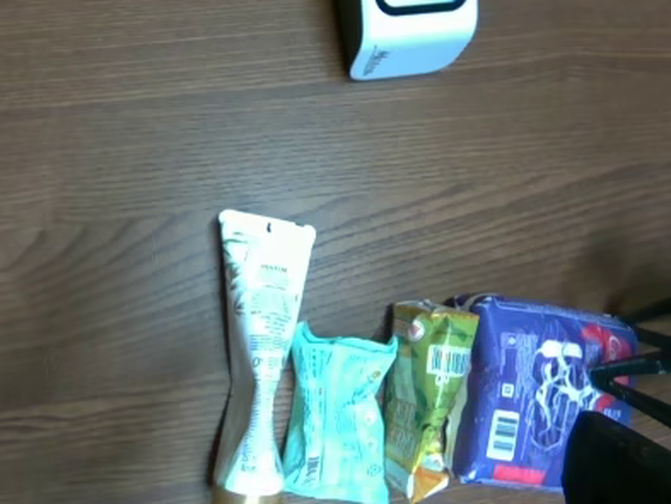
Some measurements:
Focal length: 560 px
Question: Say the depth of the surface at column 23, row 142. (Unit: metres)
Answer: 0.373m

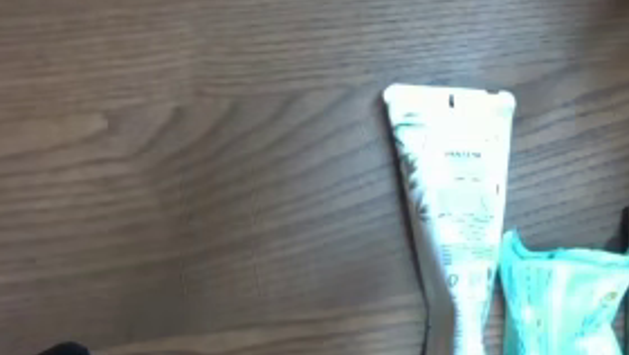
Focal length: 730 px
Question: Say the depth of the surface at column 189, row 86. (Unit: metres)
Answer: 0.419m

